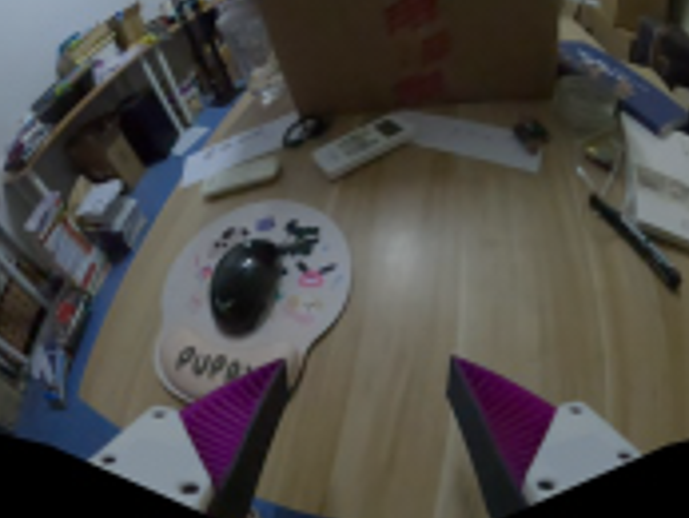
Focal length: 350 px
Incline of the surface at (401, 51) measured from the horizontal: 89°
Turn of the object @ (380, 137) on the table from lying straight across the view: 26°
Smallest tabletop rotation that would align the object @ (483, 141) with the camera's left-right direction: 34°
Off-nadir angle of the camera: 38°
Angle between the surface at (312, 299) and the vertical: 89°
